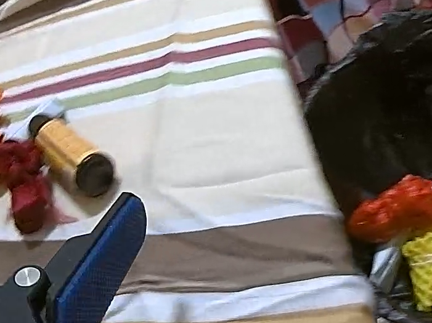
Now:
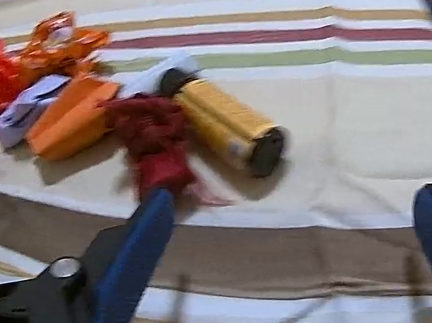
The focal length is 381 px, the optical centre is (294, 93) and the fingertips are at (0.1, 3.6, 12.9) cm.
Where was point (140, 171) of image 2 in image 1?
[13, 201]
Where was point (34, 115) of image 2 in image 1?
out of view
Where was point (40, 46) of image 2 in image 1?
out of view
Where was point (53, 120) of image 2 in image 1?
out of view
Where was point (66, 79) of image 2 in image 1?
out of view
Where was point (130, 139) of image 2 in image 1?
[6, 177]
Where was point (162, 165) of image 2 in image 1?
[23, 195]
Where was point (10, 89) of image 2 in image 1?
out of view
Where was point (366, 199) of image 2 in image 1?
[171, 206]
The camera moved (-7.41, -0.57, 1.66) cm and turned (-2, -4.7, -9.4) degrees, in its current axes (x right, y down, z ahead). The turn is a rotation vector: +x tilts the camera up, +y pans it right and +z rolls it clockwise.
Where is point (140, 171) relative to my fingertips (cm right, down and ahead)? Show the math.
In image 1: (13, 201)
Lens distortion: too large to triangulate
Depth ≈ 14.4 cm
Right of the camera ≈ -6.3 cm
Down from the camera ≈ 3.2 cm
Offset = (right, down, depth) - fingertips = (-6.3, 3.2, 14.4) - (0.1, 3.6, 12.9) = (-6.4, -0.4, 1.5) cm
Between the fingers? no
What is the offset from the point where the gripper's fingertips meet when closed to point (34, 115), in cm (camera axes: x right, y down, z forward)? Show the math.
In image 1: out of view, so can't triangulate
Depth ≈ 16.9 cm
Right of the camera ≈ -14.0 cm
Down from the camera ≈ 1.2 cm
Offset = (right, down, depth) - fingertips = (-14.0, 1.2, 16.9) - (0.1, 3.6, 12.9) = (-14.1, -2.4, 4.0) cm
Between the fingers? no
